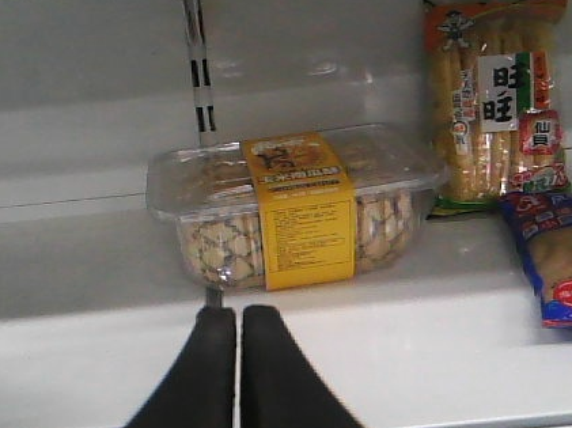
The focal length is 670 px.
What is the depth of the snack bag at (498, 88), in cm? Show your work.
Physical size ≈ 17.5 cm
Opposite edges: (494, 2), (504, 192)
Apparent size = √((504 − 494)² + (192 − 2)²) = 190 px
Depth = focal length × physical size ÷ apparent size = 670 × 17.5 ÷ 190 = 61.7 cm
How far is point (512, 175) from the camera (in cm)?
62.4
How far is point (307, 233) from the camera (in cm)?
51.5
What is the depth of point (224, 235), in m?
0.525
